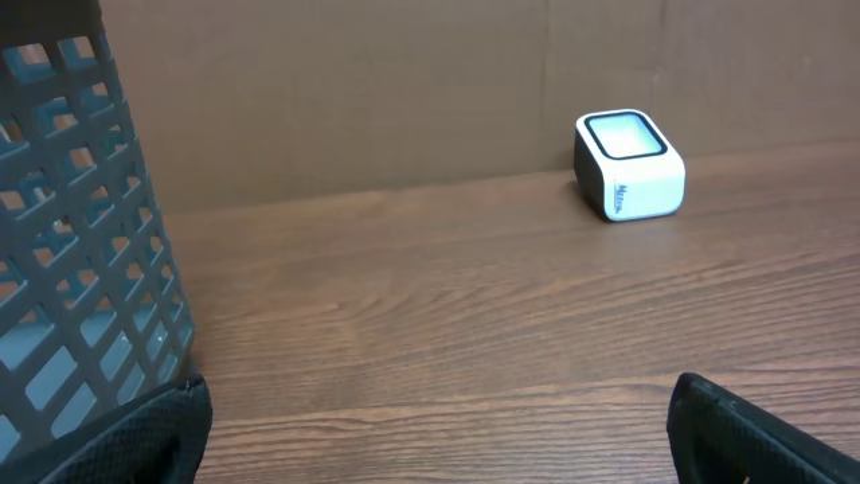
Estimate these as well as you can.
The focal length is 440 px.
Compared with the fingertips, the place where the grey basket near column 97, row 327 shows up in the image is higher.
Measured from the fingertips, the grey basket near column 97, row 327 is 220 mm away.
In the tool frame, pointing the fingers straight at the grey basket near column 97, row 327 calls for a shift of 176 mm left and 67 mm down.
